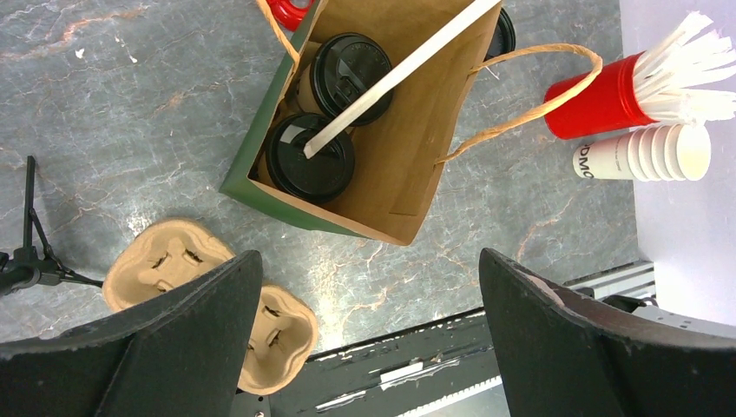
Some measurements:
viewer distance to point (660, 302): 80.8cm
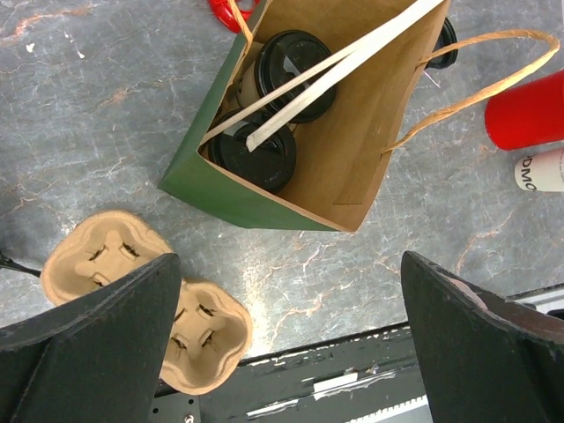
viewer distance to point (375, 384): 55.4cm
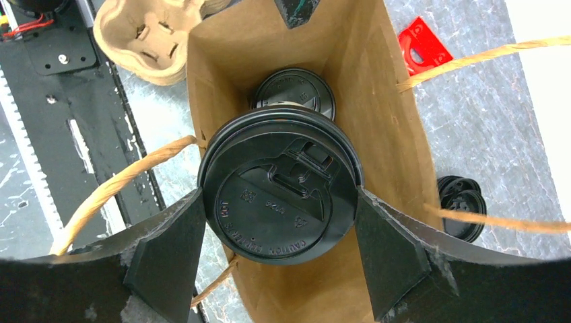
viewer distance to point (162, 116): 39.9cm
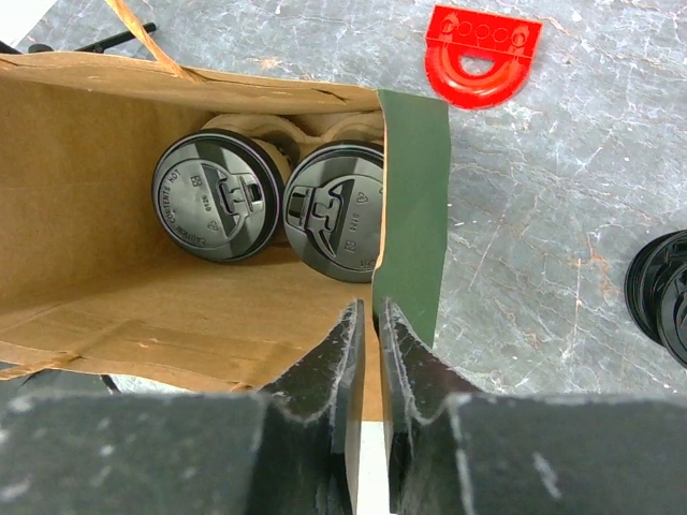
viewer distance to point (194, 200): 29.5cm
